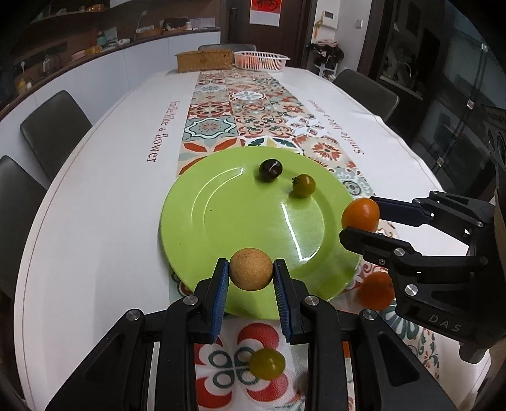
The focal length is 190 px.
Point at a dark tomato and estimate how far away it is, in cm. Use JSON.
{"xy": [270, 170], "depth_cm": 23.2}
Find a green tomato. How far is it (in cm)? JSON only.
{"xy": [304, 186], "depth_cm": 22.1}
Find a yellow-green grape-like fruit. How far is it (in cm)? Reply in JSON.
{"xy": [267, 364], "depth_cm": 11.3}
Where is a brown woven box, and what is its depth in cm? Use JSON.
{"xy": [204, 61], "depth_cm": 65.5}
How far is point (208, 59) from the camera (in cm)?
65.2
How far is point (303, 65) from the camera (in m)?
1.697
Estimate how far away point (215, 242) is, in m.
0.191
